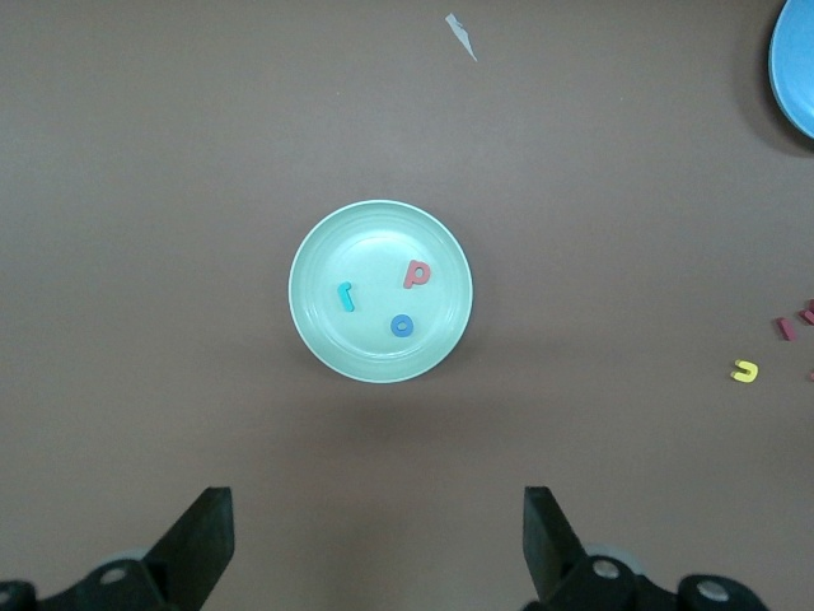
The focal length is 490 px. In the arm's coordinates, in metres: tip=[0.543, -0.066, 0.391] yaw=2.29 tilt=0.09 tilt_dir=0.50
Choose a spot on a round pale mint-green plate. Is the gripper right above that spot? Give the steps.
Round pale mint-green plate: at (363, 245)
Spot straight below the gripper: (409, 304)
Offset right in the picture ~ -0.050 m
Offset up in the picture ~ 0.066 m
Picture right, in the arm's axes = (cos(yaw), sin(yaw)) = (cos(2.29), sin(2.29)) = (-0.659, 0.752)
Picture up, in the arm's axes = (-sin(yaw), cos(yaw)) = (-0.752, -0.659)
Move = offset right * picture right + offset up * picture up = -0.050 * (-0.659, 0.752) + 0.066 * (-0.752, -0.659) = (-0.017, -0.081) m
New position = tip + move = (0.543, -0.066) + (-0.017, -0.081) = (0.526, -0.147) m
Length of the move = sqrt((-0.017)**2 + (-0.081)**2) = 0.083 m
Lined up (within 0.02 m)? 0.083 >= 0.02, so no
